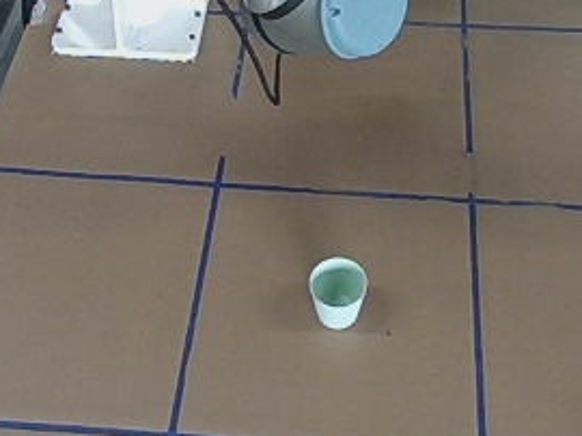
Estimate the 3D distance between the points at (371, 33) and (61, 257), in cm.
63.1
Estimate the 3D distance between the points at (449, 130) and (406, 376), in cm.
44.6
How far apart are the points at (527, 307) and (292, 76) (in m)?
0.570
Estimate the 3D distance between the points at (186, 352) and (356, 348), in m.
0.233
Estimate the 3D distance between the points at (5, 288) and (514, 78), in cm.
89.5
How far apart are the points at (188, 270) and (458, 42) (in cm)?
65.8
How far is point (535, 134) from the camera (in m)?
1.313
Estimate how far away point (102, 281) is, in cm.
115.3
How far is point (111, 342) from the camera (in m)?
1.098
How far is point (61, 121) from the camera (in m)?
1.332
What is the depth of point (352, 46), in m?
0.783
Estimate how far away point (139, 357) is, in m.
1.087
